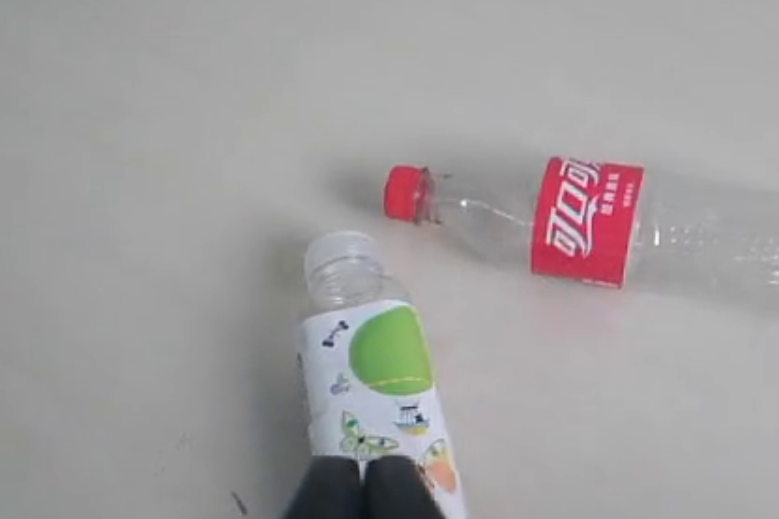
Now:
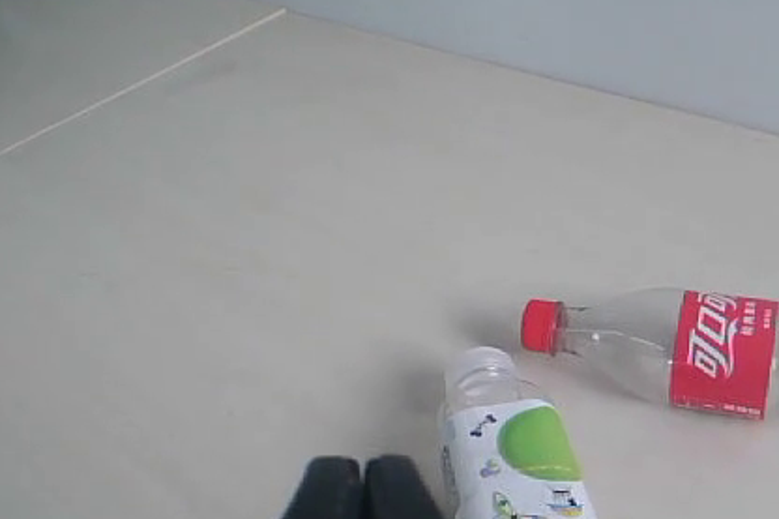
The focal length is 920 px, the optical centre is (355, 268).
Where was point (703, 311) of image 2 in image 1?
[564, 188]
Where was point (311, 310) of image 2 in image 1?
[170, 167]
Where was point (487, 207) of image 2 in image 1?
[358, 29]
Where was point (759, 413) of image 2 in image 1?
[617, 286]
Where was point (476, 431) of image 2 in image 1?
[328, 341]
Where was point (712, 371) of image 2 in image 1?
[570, 251]
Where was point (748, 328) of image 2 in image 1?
[607, 207]
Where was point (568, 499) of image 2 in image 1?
[415, 415]
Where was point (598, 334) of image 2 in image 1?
[464, 200]
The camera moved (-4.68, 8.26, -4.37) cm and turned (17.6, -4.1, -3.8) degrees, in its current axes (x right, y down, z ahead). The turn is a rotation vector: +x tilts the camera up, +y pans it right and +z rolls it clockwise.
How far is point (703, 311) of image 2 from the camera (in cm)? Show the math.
Match in image 1: (564, 188)
Lens distortion: small
With the camera's turn undone = (564, 188) rotated by (-17.6, 4.1, 3.8) degrees = (636, 492)
Disparity in y = 492 − 311 = 181 px
Pixels from centre = 492 − 268 = 224 px
Depth = (focal length × move down − pixels from centre × move ahead) / disparity = (920 × 8.26 − 224 × (-4.37)) / 181 = (7599.2 − (-978.88)) / 181 = 8578.08 / 181 = 47.4 cm
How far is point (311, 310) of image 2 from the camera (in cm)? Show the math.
Match in image 1: (170, 167)
Lens distortion: small
With the camera's turn undone = (170, 167) rotated by (-17.6, 4.1, 3.8) degrees = (234, 442)
Disparity in y = 442 − 310 = 132 px
Pixels from centre = 442 − 268 = 174 px
Depth = (focal length × move down − pixels from centre × move ahead) / disparity = (920 × 8.26 − 174 × (-4.37)) / 132 = (7599.2 − (-760.38)) / 132 = 8359.58 / 132 = 63.3 cm
